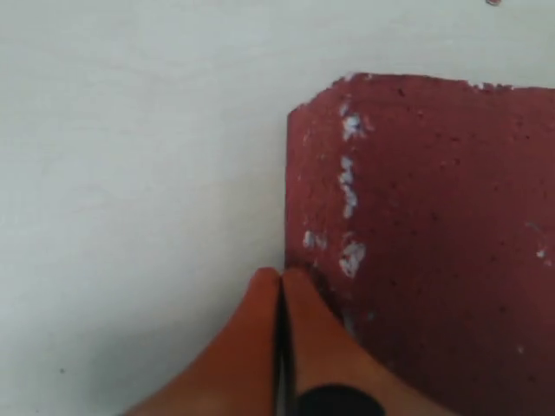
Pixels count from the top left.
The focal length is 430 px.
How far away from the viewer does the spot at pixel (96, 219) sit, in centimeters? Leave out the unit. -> 13.3
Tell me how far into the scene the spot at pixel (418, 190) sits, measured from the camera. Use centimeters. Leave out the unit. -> 10.6
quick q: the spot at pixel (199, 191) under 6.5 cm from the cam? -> No.
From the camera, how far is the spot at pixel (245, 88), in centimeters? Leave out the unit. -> 15.1
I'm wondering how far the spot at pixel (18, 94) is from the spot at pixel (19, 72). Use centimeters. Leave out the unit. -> 0.7
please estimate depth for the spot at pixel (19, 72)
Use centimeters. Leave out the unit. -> 13.2
